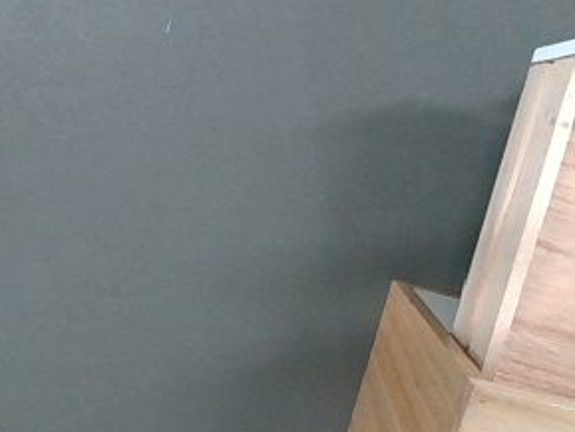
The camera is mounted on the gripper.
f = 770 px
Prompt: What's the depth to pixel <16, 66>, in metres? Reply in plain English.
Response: Pixel <16, 66> is at a depth of 0.558 m.

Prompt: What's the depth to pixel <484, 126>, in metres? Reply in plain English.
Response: Pixel <484, 126> is at a depth of 0.589 m.

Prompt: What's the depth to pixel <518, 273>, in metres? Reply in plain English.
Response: Pixel <518, 273> is at a depth of 0.431 m.

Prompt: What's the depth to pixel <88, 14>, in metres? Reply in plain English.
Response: Pixel <88, 14> is at a depth of 0.555 m.

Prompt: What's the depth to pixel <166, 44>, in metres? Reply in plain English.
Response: Pixel <166, 44> is at a depth of 0.563 m.

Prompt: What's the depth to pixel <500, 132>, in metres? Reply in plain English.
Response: Pixel <500, 132> is at a depth of 0.590 m.

